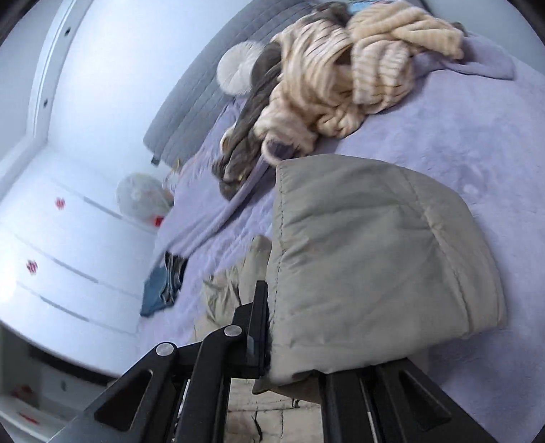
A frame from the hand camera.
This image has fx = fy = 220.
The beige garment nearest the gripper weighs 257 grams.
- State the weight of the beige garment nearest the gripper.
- The beige garment weighs 257 grams.
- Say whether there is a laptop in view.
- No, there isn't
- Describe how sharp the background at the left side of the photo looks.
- Blurry and overexposed
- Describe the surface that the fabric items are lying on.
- They are on a soft surface covered with a pale lavender sheet, which looks like a bed.
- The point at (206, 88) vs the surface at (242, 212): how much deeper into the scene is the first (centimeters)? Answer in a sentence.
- It's 61.6 cm deeper.
